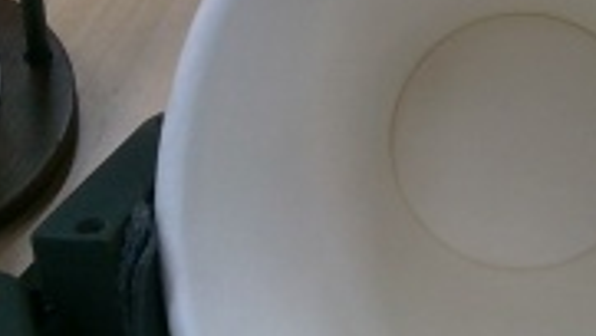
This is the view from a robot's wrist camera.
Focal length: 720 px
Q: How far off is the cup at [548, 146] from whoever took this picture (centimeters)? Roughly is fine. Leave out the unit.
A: 10
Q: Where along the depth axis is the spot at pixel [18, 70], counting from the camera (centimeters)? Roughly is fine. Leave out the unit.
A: 25
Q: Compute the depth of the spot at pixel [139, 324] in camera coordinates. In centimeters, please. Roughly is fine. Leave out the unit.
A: 7
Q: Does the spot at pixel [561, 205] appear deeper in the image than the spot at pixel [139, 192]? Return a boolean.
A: True
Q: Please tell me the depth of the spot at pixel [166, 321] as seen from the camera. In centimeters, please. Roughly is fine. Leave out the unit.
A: 7
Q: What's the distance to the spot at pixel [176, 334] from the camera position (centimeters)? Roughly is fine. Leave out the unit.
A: 7
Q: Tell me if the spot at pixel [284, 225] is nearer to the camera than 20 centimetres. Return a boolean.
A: True
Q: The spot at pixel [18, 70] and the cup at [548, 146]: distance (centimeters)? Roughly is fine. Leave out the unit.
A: 20
